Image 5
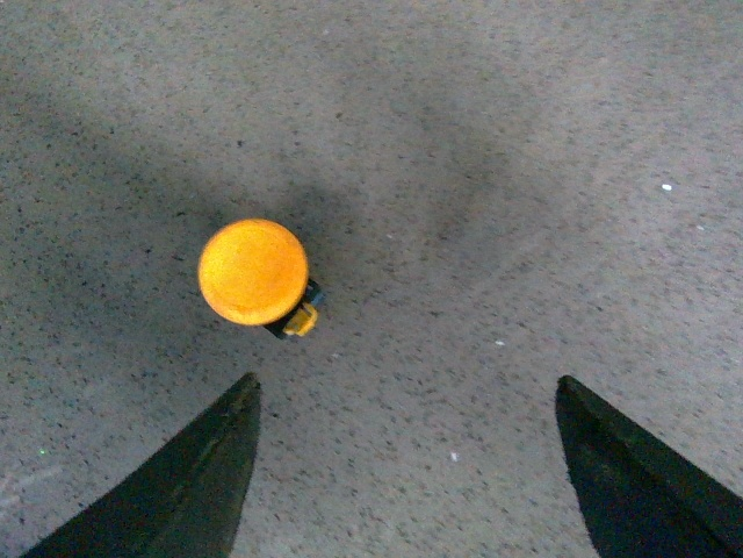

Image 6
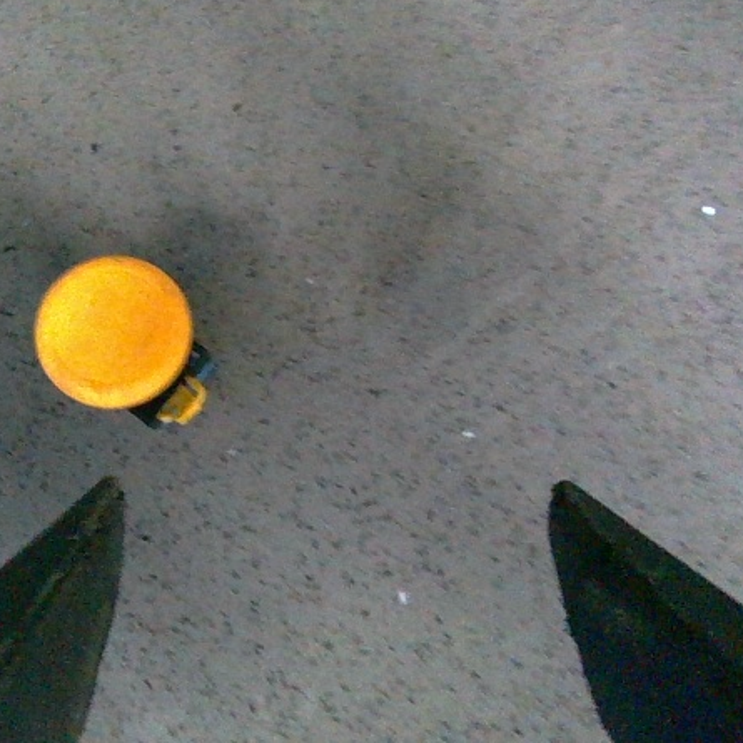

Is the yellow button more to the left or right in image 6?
Left
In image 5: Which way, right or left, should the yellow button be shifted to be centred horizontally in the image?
Right
